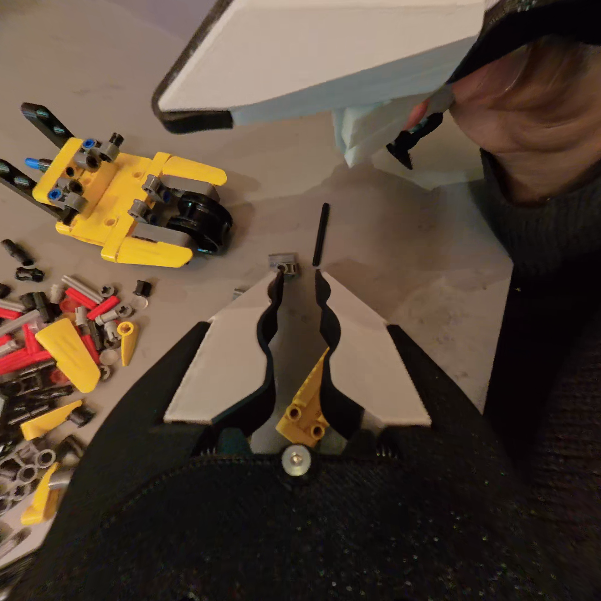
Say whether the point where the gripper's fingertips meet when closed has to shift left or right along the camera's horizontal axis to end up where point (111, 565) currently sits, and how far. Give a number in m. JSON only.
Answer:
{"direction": "left", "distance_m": 0.029}

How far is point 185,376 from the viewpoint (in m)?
0.075

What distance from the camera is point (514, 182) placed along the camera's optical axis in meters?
0.167

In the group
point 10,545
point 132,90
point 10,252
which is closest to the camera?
point 10,545

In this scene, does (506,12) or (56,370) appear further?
(56,370)

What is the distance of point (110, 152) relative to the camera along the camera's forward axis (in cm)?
12.9

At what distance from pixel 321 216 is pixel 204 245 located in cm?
8.0

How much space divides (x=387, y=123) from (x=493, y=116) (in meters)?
0.085

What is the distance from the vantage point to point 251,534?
0.139 ft

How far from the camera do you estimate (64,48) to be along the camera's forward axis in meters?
0.167

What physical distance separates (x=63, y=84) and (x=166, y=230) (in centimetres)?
13.5

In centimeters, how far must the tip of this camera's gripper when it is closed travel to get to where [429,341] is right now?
10.0

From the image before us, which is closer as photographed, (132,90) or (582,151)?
(582,151)

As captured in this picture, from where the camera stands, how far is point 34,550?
11.1 cm

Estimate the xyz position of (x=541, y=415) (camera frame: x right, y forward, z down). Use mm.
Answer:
(120, 125, 57)

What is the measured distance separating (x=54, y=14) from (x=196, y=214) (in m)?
0.190

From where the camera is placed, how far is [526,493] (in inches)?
4.60

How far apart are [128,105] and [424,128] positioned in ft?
0.622

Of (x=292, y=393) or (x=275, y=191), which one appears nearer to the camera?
(x=292, y=393)

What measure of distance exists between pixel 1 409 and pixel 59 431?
0.024 meters

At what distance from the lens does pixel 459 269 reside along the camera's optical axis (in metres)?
0.190

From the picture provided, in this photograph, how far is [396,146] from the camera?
0.158 m

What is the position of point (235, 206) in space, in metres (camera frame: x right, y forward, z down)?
(-0.043, 0.167, -0.062)

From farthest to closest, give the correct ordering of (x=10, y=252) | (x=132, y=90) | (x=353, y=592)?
(x=132, y=90)
(x=10, y=252)
(x=353, y=592)

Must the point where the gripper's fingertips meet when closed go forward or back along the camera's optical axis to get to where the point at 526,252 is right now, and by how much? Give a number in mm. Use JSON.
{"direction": "forward", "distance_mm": 35}

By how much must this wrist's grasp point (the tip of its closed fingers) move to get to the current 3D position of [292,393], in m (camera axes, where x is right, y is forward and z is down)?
(-0.005, -0.005, 0.069)

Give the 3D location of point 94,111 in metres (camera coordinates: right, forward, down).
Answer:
(-0.132, 0.162, -0.121)
